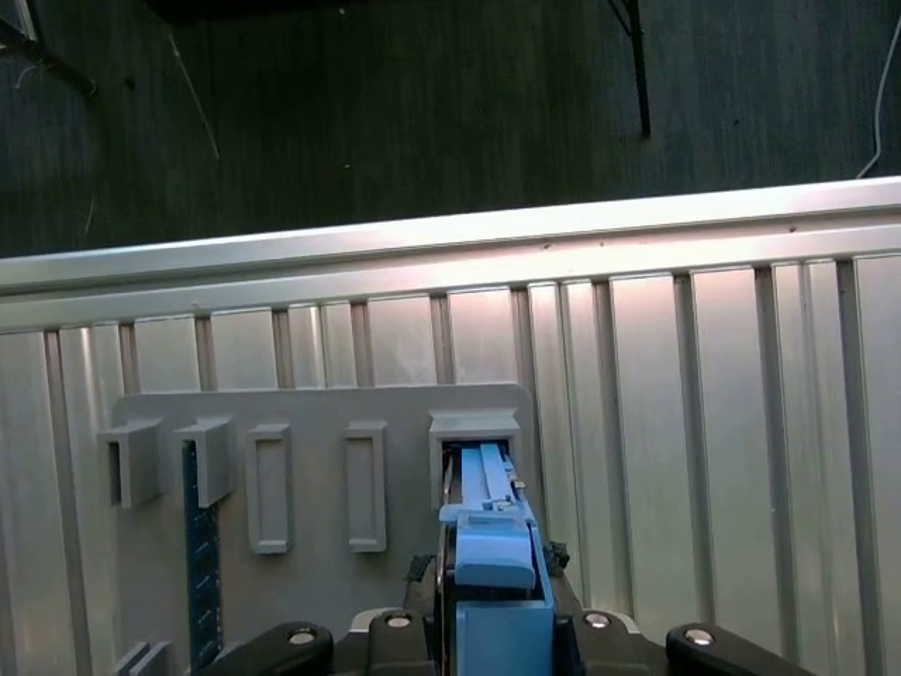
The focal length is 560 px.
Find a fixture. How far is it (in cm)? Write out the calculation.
Position in the image: (366, 423)
Opposite edges: (365, 421), (365, 552)
Apparent span = 552 − 421 = 131 px
Real span ≈ 6.1 cm
Depth = focal length × real span ÷ apparent span = 560 × 6.1 ÷ 131 = 26.1 cm
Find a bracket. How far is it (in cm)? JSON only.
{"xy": [493, 564], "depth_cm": 11.5}
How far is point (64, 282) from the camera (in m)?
0.279
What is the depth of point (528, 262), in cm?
27.4
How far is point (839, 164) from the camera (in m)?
1.092
